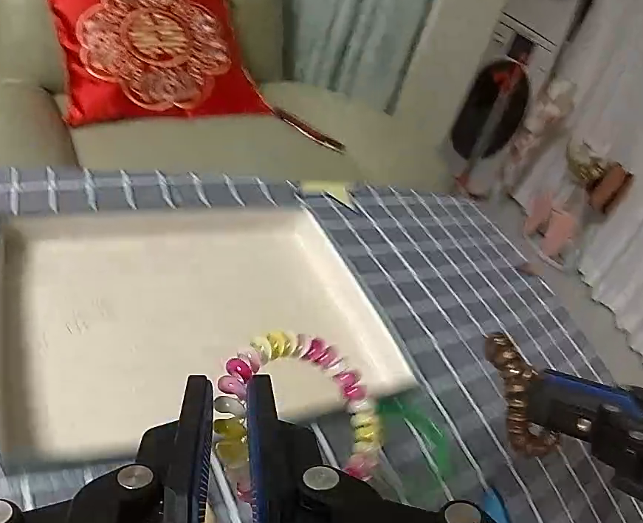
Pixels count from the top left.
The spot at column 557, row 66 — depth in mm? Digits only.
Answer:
1958
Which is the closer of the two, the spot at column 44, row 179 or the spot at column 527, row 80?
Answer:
spot at column 44, row 179
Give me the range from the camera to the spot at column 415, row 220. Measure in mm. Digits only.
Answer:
595
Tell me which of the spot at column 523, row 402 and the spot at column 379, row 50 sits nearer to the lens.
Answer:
spot at column 523, row 402
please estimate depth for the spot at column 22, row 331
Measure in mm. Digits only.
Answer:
266
